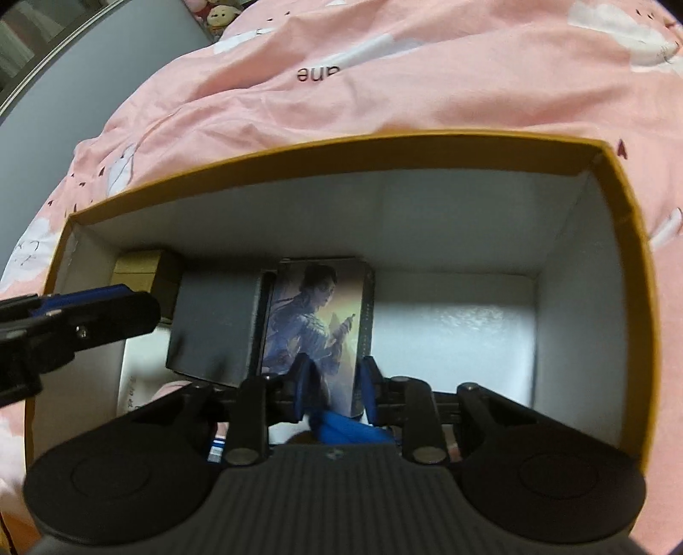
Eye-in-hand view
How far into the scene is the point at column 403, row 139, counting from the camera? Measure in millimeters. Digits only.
83
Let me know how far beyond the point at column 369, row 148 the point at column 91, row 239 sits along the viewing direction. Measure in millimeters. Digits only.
94
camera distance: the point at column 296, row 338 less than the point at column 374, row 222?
No.
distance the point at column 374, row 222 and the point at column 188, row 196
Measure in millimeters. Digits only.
84
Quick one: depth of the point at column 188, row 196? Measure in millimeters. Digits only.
128
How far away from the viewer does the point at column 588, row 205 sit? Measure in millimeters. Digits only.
80
